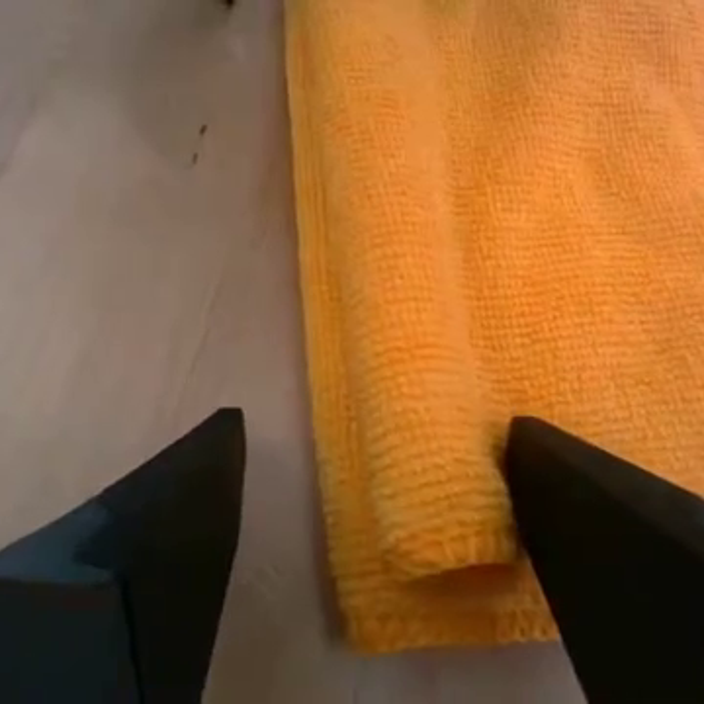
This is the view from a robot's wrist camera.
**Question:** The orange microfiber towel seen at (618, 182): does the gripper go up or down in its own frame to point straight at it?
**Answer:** up

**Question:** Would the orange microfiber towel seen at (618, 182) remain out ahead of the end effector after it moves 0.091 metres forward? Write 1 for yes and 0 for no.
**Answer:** 0

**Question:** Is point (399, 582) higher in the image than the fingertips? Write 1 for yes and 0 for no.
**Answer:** 0

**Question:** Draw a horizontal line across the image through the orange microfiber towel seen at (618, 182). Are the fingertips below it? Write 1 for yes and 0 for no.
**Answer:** 1

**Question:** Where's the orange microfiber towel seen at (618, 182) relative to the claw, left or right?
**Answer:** right

